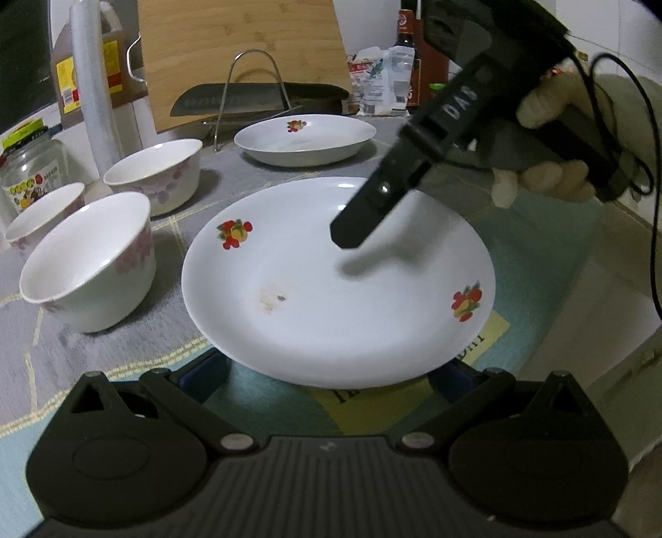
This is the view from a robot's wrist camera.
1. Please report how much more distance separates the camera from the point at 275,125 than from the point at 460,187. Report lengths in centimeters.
approx. 11 centimetres
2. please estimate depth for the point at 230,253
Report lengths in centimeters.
approx. 20 centimetres
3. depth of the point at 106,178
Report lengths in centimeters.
approx. 24 centimetres
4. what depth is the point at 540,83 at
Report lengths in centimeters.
approx. 12 centimetres
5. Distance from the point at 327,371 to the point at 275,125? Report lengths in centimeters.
approx. 40 centimetres
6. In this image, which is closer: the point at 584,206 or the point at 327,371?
the point at 327,371
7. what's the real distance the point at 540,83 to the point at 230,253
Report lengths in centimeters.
approx. 23 centimetres
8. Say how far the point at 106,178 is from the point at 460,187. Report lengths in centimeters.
approx. 38 centimetres
